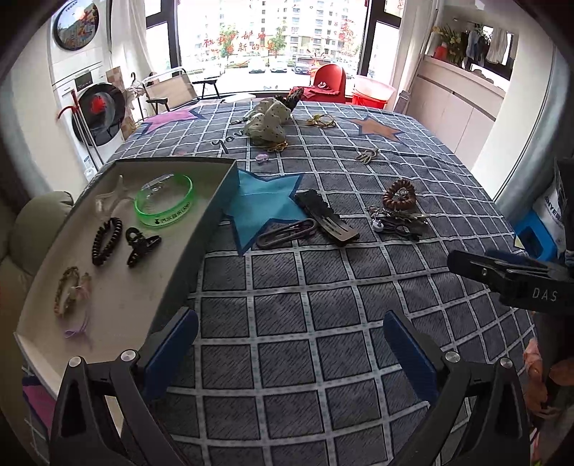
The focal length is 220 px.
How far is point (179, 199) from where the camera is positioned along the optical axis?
230 mm

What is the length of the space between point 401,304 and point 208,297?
163 mm

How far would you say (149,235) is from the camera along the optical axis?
198 millimetres

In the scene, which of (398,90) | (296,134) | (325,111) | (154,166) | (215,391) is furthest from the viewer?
(398,90)

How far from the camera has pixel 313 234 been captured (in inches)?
8.38

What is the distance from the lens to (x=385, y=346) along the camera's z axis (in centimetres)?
14.9

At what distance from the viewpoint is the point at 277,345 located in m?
0.149

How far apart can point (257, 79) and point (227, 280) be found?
2232mm

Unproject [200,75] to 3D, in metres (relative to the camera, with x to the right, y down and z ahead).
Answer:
(-0.852, -1.631, 1.527)

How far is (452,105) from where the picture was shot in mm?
1085

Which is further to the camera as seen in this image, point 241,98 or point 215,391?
point 241,98

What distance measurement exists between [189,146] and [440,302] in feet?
1.348

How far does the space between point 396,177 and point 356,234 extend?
0.155 metres

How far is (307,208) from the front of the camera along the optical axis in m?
0.226

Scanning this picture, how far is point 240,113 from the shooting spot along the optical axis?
1.372ft

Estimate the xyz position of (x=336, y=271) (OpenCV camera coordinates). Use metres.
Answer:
(0.041, 0.023, 0.188)

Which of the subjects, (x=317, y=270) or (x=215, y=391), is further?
(x=317, y=270)
